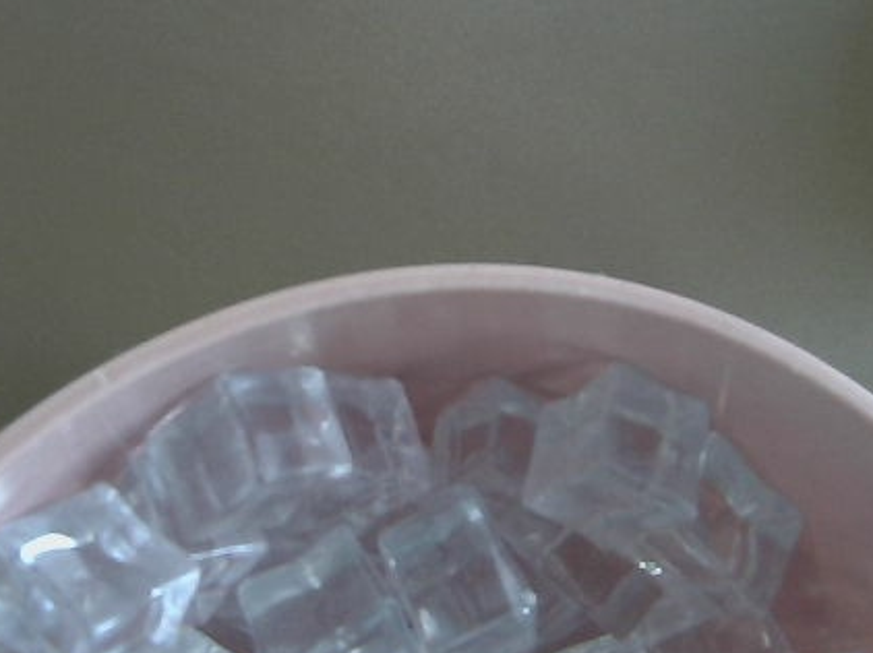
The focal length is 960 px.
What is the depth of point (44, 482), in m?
0.142
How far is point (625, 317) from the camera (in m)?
0.140
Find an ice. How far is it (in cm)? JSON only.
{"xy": [472, 604], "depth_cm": 17.2}
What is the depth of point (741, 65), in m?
0.257
